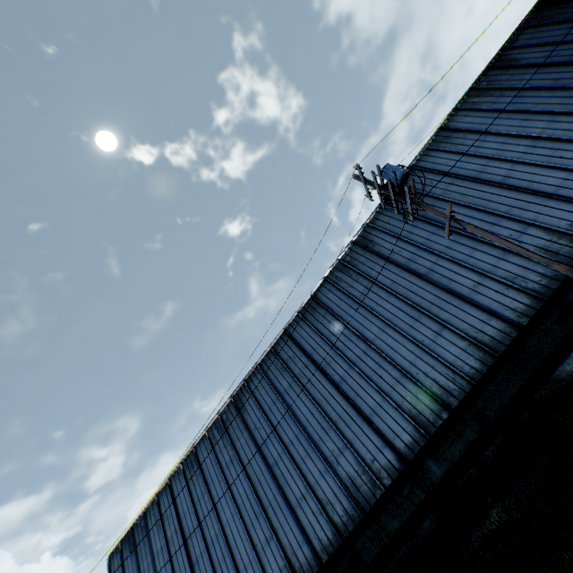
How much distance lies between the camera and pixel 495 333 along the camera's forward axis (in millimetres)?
11922

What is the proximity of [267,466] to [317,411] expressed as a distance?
4.14 metres

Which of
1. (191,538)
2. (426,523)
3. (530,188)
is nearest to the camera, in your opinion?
(426,523)

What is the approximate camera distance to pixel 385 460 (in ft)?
40.9

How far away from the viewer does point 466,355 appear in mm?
12227

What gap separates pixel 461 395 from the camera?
1178cm

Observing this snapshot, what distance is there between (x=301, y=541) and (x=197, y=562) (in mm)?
7154

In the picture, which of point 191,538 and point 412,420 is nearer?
point 412,420

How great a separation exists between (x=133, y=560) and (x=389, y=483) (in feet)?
60.1

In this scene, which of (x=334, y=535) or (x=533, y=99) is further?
(x=533, y=99)

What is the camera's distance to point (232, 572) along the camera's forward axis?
14.5 meters

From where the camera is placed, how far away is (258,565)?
45.5 feet

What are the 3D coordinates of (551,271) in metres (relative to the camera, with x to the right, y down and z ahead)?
(10.75, -0.60, 11.64)

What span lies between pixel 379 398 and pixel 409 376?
1.81 meters

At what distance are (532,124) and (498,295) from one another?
9349 mm

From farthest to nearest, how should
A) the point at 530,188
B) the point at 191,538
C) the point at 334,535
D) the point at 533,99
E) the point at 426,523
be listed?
the point at 191,538 → the point at 533,99 → the point at 530,188 → the point at 334,535 → the point at 426,523

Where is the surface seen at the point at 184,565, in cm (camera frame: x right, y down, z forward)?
(-576, 1580, 1623)

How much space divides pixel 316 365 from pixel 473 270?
9166 mm

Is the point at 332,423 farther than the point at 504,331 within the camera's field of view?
Yes

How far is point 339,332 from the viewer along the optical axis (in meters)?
16.2

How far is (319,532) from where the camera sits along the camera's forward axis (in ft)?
42.3

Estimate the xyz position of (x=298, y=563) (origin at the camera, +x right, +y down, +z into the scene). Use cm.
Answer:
(54, 1247, 1289)

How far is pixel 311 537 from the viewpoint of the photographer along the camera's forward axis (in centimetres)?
1300
